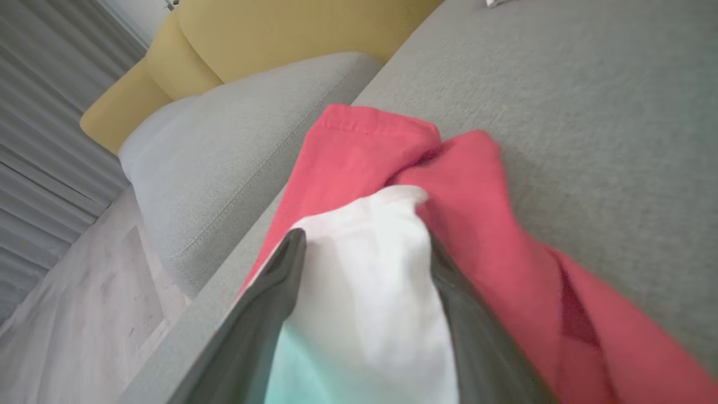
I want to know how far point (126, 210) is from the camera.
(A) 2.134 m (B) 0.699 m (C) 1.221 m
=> A
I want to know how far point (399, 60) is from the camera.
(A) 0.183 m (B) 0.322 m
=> B
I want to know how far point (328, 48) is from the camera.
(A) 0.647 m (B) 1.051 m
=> A
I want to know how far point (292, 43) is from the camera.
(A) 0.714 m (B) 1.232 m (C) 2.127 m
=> A
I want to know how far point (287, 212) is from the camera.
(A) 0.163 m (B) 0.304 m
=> A
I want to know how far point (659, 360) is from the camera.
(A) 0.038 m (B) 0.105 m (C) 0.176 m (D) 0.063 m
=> D
